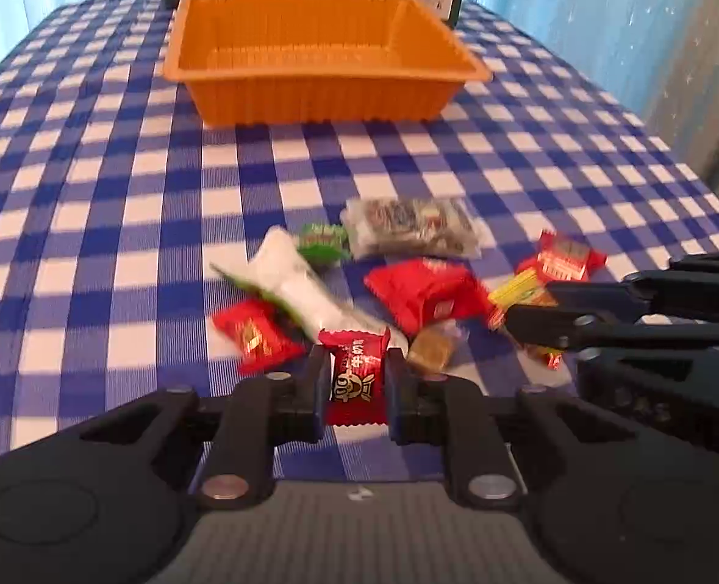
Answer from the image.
Input: what depth is the large red packet @ <427, 291> at
Round it.
Output: 24 centimetres
Input: From the viewpoint of this shot, is the orange tray @ <323, 105> under 20 centimetres away? Return a boolean.
Output: false
Input: What depth does the camera see the white packet @ <299, 288> at? Round it.
Output: 24 centimetres
Input: The brown caramel @ <431, 348> closer than 40 centimetres to the lens? Return a boolean.
Output: true
Input: I want to know how far the small red candy @ <256, 336> is from the camera. Round it.
Output: 22 centimetres
Input: What's the depth of the green candy @ <324, 242> in this frame? Round it.
Output: 27 centimetres
Input: How far are the white packet @ <299, 288> and the spot at <686, 85> from each other? Round it.
Output: 132 centimetres
Input: Let me know the depth of the table @ <67, 239>. Round it.
Output: 26 centimetres
